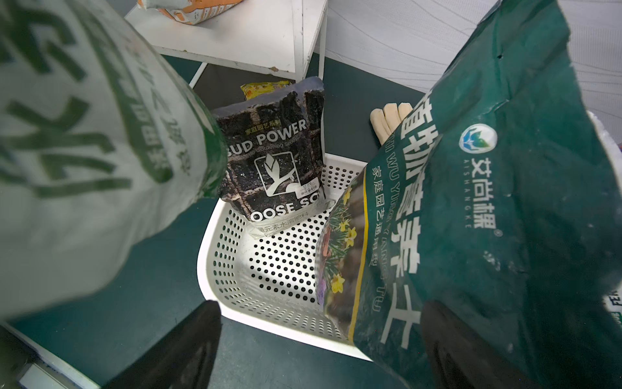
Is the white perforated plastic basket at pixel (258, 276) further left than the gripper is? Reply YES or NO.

YES

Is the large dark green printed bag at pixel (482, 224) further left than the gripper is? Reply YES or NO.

NO

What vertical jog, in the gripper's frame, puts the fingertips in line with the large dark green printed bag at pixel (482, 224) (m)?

It's 0.024m up in the gripper's frame.

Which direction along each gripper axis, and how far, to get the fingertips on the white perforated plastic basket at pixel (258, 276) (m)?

Go 0.100m left, 0.193m down and 0.201m forward.

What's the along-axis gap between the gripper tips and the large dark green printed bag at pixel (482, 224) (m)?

0.029m in the pointing direction.

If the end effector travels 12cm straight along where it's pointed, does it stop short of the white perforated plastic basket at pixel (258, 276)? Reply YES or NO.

YES

